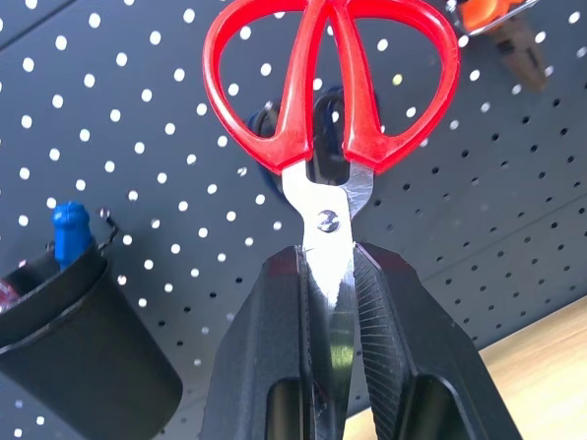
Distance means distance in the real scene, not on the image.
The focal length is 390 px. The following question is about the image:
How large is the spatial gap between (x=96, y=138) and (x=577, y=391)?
391 millimetres

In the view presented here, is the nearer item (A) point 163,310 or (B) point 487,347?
(A) point 163,310

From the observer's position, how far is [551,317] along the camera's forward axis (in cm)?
34.5

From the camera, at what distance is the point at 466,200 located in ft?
0.949

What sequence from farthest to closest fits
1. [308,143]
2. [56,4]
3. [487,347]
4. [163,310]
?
1. [487,347]
2. [163,310]
3. [56,4]
4. [308,143]

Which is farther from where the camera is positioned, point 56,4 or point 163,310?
point 163,310

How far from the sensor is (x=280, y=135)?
0.361 ft

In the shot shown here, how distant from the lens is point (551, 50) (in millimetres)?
248

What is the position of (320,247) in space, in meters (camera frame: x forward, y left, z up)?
(0.099, -0.007, -0.007)

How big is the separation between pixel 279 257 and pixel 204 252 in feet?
0.660

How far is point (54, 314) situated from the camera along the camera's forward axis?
0.199 meters

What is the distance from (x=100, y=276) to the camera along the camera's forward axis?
220 millimetres

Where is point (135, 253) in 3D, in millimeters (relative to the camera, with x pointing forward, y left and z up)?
(280, 114, -24)

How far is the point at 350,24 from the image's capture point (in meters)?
0.120

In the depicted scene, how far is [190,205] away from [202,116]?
0.061 m

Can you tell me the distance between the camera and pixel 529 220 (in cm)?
30.4

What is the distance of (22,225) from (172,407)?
16.2cm

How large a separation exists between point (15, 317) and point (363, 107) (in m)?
0.192

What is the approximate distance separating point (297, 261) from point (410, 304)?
29 millimetres

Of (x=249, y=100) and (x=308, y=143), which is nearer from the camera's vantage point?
(x=308, y=143)

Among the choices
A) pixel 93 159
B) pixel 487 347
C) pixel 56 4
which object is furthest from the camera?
pixel 487 347

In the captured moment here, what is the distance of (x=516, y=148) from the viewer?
275mm

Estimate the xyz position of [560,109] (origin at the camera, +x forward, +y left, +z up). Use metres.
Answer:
(0.266, -0.187, 0.077)
